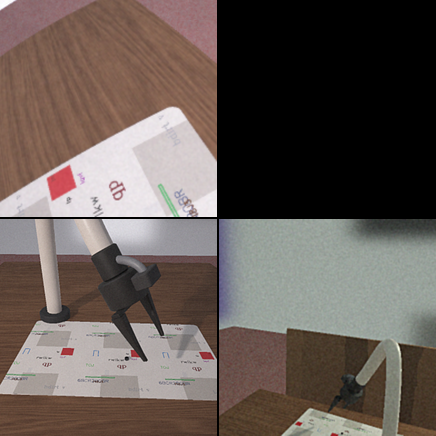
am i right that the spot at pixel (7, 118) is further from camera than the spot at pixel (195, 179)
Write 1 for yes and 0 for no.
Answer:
1
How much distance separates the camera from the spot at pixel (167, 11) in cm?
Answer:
Approximately 217.5 cm.
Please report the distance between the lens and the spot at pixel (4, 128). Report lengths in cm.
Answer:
Close to 36.8 cm.
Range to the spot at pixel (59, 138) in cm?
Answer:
Somewhere near 31.0 cm.
